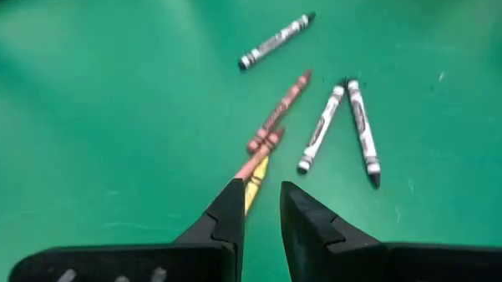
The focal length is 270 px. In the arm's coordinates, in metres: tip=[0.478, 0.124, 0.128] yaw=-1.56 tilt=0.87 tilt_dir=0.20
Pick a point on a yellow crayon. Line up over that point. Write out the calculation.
Yellow crayon: at (257, 176)
Going straight down, the gripper lands at: (279, 234)
Gap right in the image ≈ -0.013 m
Gap up in the image ≈ 0.043 m
Image right, in the arm's axes = (cos(yaw), sin(yaw)) = (cos(-1.56), sin(-1.56)) = (0.011, -1.000)
Image up, in the arm's axes = (-sin(yaw), cos(yaw)) = (1.000, 0.011)
Move = gap right * image right + gap up * image up = -0.013 * (0.011, -1.000) + 0.043 * (1.000, 0.011) = (0.043, 0.013) m
Goal = tip + move = (0.478, 0.124) + (0.043, 0.013) = (0.521, 0.137) m
Length of the move = sqrt(0.043^2 + 0.013^2) = 0.045 m
Already lined up (within 0.02 m)? 0.045 >= 0.02, so no
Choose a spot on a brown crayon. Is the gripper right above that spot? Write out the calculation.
Brown crayon: at (296, 88)
Going straight down, the gripper lands at: (279, 234)
Gap right in the image ≈ 0.024 m
Gap up in the image ≈ 0.119 m
Image right, in the arm's axes = (cos(yaw), sin(yaw)) = (cos(-1.56), sin(-1.56)) = (0.011, -1.000)
Image up, in the arm's axes = (-sin(yaw), cos(yaw)) = (1.000, 0.011)
Move = gap right * image right + gap up * image up = 0.024 * (0.011, -1.000) + 0.119 * (1.000, 0.011) = (0.119, -0.023) m
Goal = tip + move = (0.478, 0.124) + (0.119, -0.023) = (0.597, 0.101) m
Length of the move = sqrt(0.119^2 + (-0.023)^2) = 0.121 m
Lined up (within 0.02 m)? 0.121 >= 0.02, so no
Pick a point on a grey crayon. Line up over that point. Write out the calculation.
Grey crayon: at (356, 99)
Going straight down, the gripper lands at: (279, 234)
Gap right in the image ≈ 0.070 m
Gap up in the image ≈ 0.100 m
Image right, in the arm's axes = (cos(yaw), sin(yaw)) = (cos(-1.56), sin(-1.56)) = (0.011, -1.000)
Image up, in the arm's axes = (-sin(yaw), cos(yaw)) = (1.000, 0.011)
Move = gap right * image right + gap up * image up = 0.070 * (0.011, -1.000) + 0.100 * (1.000, 0.011) = (0.101, -0.069) m
Goal = tip + move = (0.478, 0.124) + (0.101, -0.069) = (0.579, 0.055) m
Length of the move = sqrt(0.101^2 + (-0.069)^2) = 0.122 m
Already lined up (within 0.02 m)? 0.122 >= 0.02, so no
